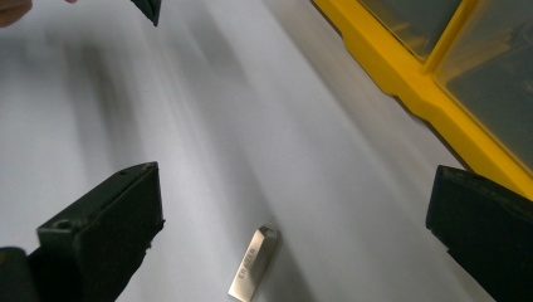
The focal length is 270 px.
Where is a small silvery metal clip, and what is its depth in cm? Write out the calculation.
Pixel: (262, 248)
Opposite edges: (244, 258), (265, 268)
Size in the image = sqrt((265 - 244)^2 + (268 - 258)^2) = 23 px
Real size: about 1.2 cm
Distance = focal length * real size / size in the image = 270 * 1.2 / 23 = 14.1 cm
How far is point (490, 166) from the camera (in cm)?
13.5
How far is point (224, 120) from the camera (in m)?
0.186
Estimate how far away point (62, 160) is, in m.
0.181
